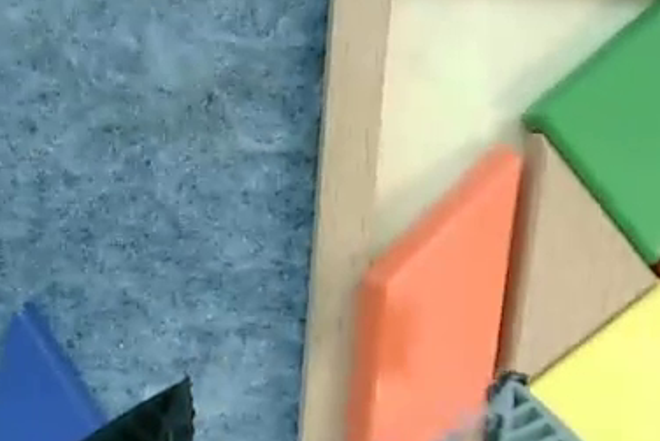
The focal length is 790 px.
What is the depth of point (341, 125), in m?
0.14
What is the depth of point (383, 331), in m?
0.14
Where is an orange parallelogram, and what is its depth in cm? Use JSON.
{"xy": [432, 296], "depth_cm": 13.9}
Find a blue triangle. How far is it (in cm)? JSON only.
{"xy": [46, 412], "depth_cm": 14.9}
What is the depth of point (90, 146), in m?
0.15
